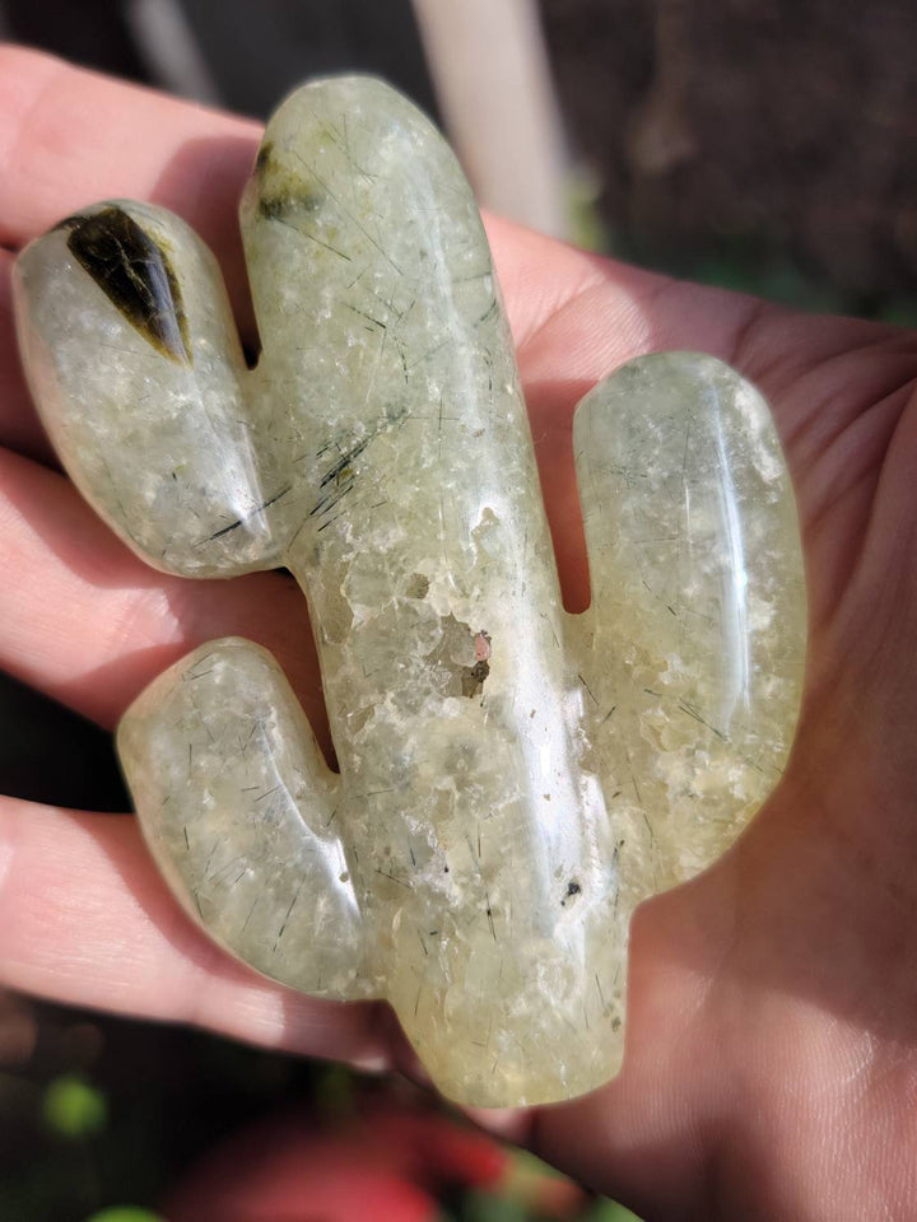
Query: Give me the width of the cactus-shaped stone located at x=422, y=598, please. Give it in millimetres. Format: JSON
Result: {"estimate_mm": 59}
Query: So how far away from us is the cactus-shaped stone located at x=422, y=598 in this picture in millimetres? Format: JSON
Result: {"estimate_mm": 155}
